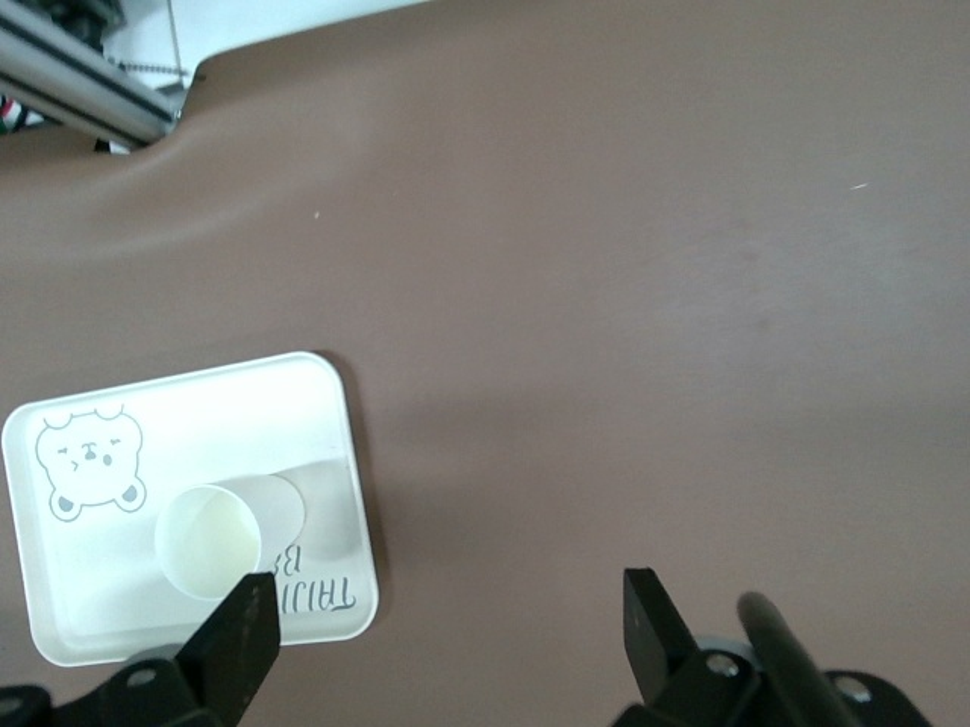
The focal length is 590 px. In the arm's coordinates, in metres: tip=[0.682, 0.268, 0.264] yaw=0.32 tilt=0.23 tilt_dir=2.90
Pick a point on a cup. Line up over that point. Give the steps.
Cup: at (223, 530)
Spot straight below the gripper: (541, 449)
Gap right in the picture ≈ -0.240 m
Gap up in the picture ≈ -0.062 m
Picture right, in the arm's axes = (cos(yaw), sin(yaw)) = (cos(0.32), sin(0.32)) = (0.949, 0.315)
Picture up, in the arm's axes = (-sin(yaw), cos(yaw)) = (-0.315, 0.949)
Move = gap right × picture right + gap up × picture up = -0.240 × (0.949, 0.315) + (-0.062) × (-0.315, 0.949) = (-0.208, -0.134) m
Goal = tip + move = (0.682, 0.268) + (-0.208, -0.134) = (0.474, 0.134) m
Length of the move = √((-0.208)² + (-0.134)²) = 0.247 m
Lined up before the move (within 0.02 m)? 0.247 ≥ 0.02, so no
